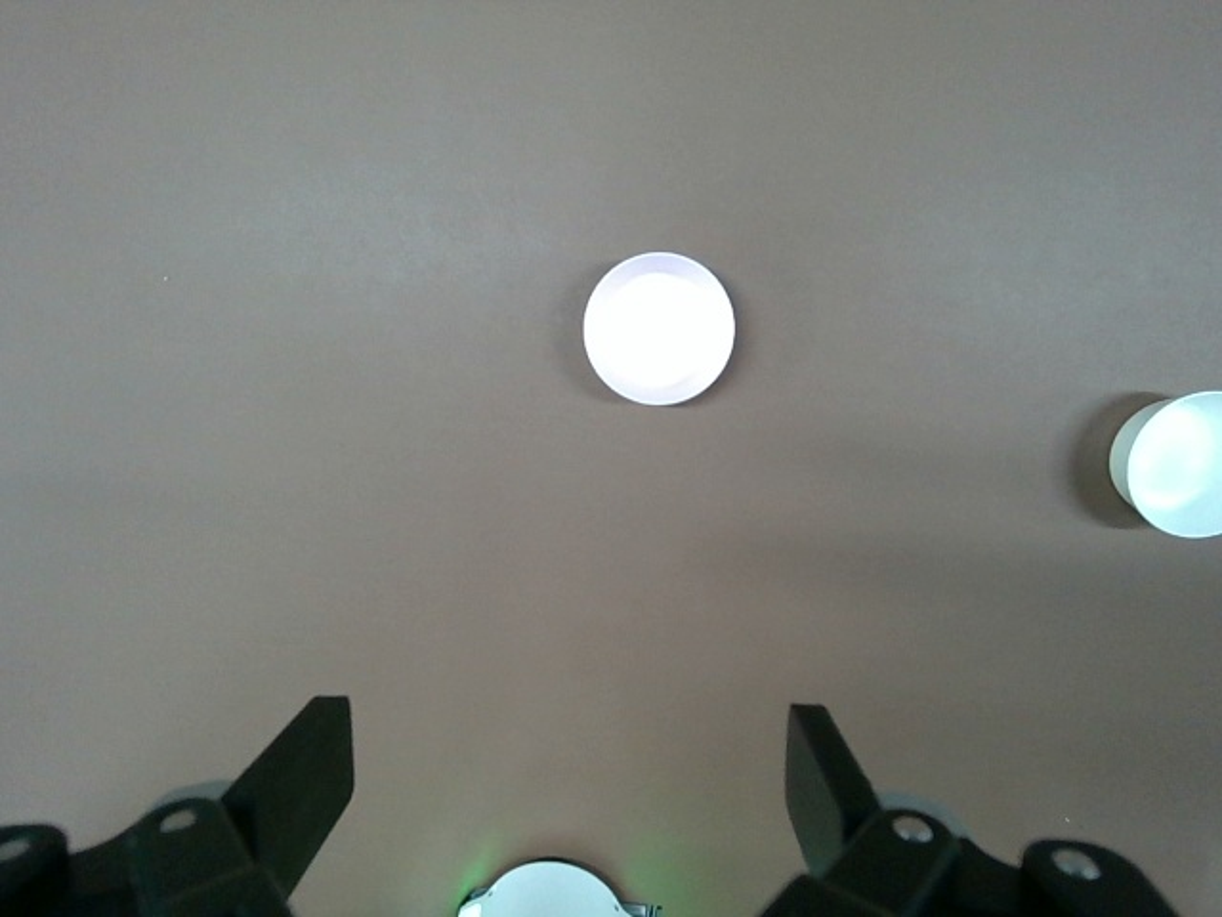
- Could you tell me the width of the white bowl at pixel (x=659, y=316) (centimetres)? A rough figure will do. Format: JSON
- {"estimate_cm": 12}
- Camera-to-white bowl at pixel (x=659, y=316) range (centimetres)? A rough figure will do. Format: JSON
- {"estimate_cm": 62}
